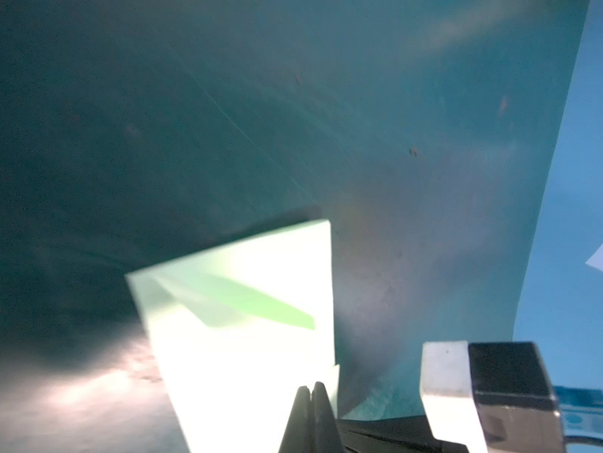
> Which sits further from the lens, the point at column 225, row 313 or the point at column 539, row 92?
point at column 539, row 92
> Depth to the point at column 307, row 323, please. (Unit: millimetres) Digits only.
159
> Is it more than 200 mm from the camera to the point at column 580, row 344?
yes
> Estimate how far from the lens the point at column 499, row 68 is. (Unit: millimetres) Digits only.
258
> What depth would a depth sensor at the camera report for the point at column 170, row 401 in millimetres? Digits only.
117
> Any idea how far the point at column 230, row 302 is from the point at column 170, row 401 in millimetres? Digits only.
49
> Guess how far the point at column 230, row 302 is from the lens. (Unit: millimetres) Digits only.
126
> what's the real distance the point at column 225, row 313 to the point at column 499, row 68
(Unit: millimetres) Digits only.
335
